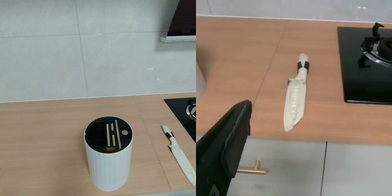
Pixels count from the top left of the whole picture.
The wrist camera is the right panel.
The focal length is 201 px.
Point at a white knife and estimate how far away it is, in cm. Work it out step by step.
Position in the image: (295, 93)
Edges: (286, 91), (306, 93)
Size in the image = sqrt((306 - 286)^2 + (93 - 91)^2) = 20 px
Real size ≈ 3.9 cm
Distance = focal length * real size / size in the image = 201 * 3.9 / 20 = 39.2 cm
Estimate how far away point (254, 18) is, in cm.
64.6
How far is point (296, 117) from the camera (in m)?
0.368
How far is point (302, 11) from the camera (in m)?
0.763
